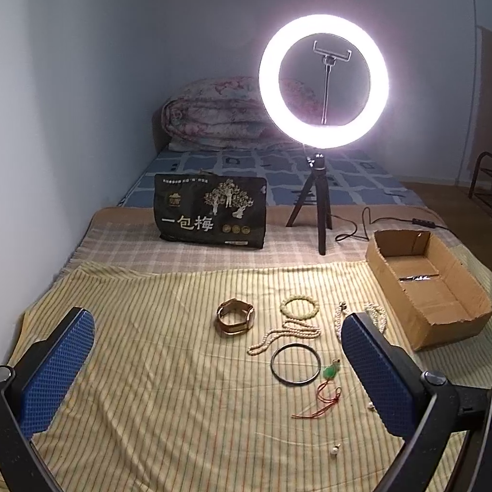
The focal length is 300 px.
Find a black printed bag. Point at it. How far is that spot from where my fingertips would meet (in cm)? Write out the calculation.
Where the fingertips would meet: at (214, 305), depth ≈ 13.1 cm
Black printed bag: at (211, 214), depth ≈ 61.3 cm
Forward = object depth - fingertip depth = 61.3 - 13.1 = 48.2 cm
Right of the fingertips ≈ -0.6 cm
Down from the fingertips ≈ -6.0 cm
Total distance = sqrt(forward^2 + right^2 + down^2) = sqrt(48.2^2 + (-0.6)^2 + (-6.0)^2) = 48.6 cm
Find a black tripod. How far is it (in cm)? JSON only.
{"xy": [321, 200], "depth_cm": 59.1}
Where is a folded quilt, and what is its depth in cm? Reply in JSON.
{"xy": [214, 116], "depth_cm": 124.5}
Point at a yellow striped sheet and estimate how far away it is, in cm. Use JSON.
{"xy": [141, 386], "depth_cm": 34.6}
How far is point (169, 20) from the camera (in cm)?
142.0
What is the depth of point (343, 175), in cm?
104.3
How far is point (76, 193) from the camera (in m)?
0.637
